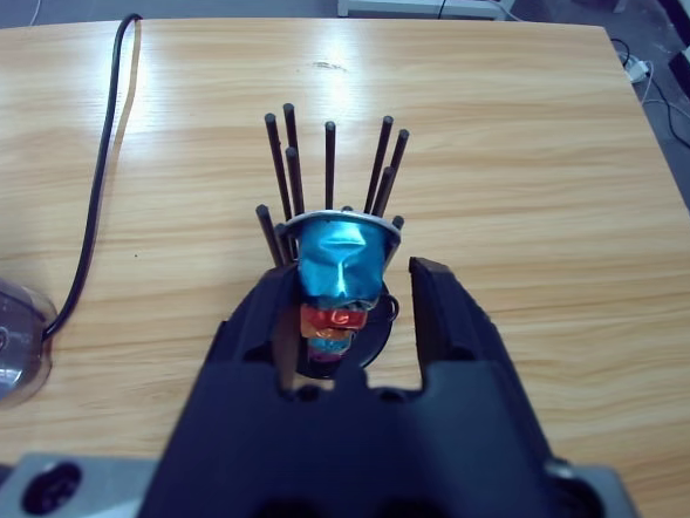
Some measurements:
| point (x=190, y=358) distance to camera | 27.4 centimetres |
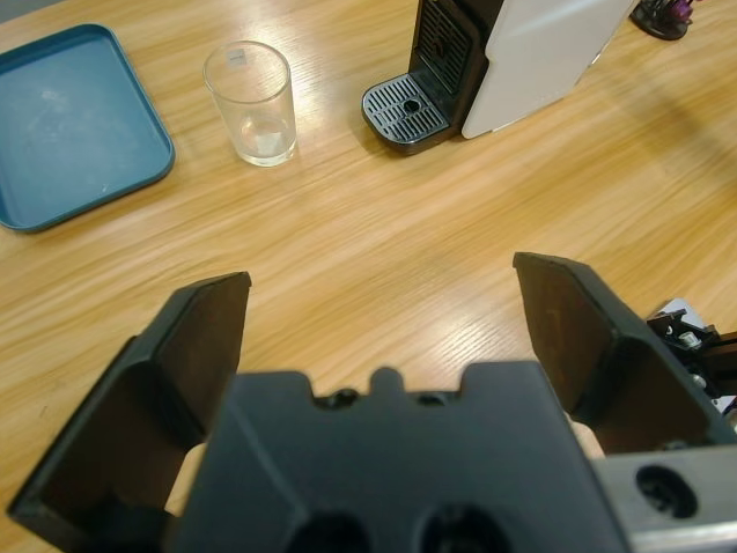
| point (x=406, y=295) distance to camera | 33.5 centimetres |
